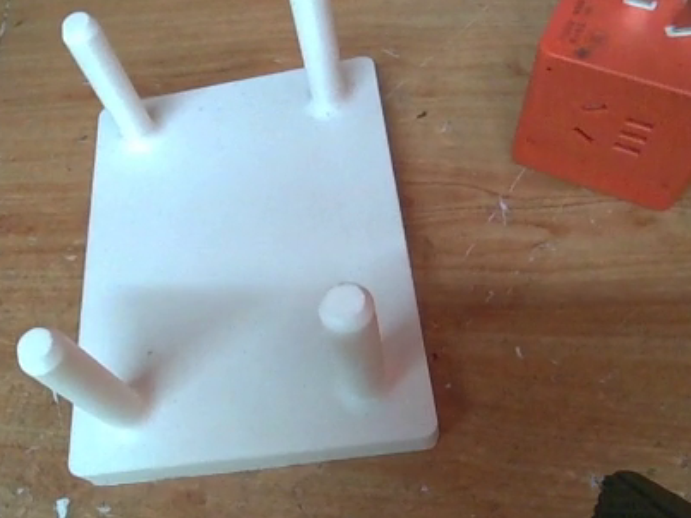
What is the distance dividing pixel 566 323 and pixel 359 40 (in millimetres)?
157

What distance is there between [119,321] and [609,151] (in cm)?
17.8

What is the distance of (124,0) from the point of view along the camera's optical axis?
341 mm

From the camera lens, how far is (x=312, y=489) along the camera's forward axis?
0.695ft

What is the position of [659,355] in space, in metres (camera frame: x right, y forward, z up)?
(0.100, 0.221, -0.031)

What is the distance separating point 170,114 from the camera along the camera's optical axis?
0.276m

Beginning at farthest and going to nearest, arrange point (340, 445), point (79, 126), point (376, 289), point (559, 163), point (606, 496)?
point (79, 126) > point (559, 163) > point (376, 289) > point (340, 445) > point (606, 496)

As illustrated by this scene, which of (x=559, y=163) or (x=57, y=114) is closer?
(x=559, y=163)

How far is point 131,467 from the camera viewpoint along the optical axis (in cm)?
20.6

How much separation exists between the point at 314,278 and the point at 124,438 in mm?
83

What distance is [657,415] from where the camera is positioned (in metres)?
0.212

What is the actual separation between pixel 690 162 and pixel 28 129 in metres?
0.274

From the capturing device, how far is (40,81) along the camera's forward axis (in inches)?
12.59

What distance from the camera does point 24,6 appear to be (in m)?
0.350

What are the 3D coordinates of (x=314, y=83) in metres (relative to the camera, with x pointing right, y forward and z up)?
(-0.012, 0.255, 0.067)

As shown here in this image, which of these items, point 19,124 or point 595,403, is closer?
point 595,403

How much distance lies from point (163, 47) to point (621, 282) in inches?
9.04

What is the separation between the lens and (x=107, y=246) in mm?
248

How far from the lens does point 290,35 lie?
31.3 centimetres

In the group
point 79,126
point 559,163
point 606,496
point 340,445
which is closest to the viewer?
point 606,496

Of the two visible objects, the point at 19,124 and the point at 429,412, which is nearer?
the point at 429,412

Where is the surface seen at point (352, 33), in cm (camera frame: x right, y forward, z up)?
(0.3, 30.8, 10.3)

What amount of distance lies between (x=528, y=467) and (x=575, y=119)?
0.112 m
